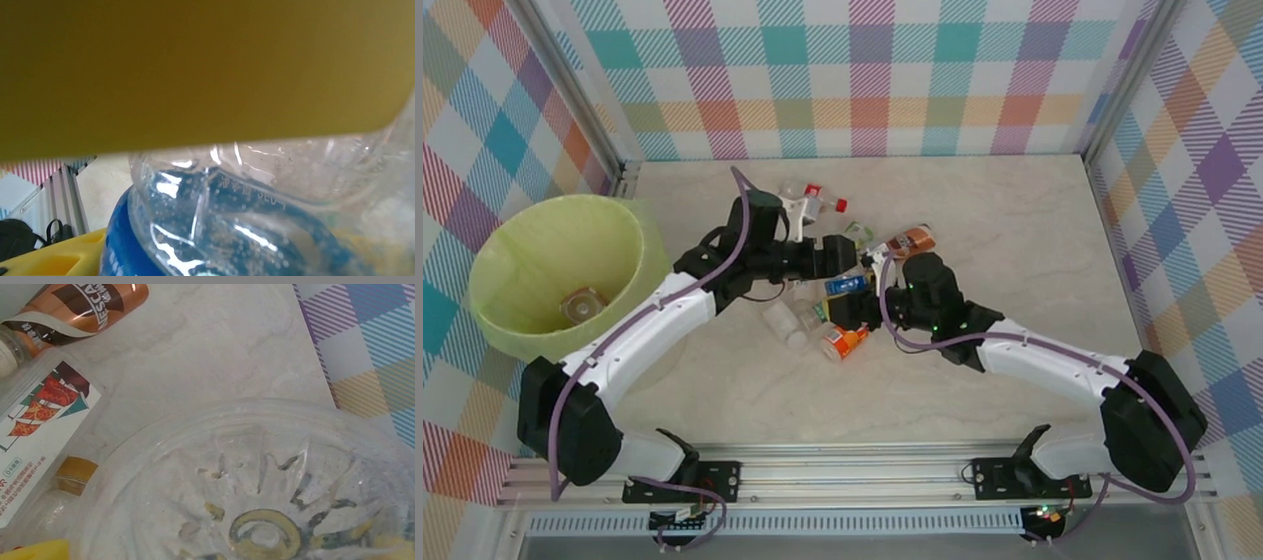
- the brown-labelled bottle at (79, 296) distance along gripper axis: 24 centimetres
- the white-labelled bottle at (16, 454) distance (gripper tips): 18 centimetres
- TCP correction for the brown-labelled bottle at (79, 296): left 11 centimetres and up 4 centimetres
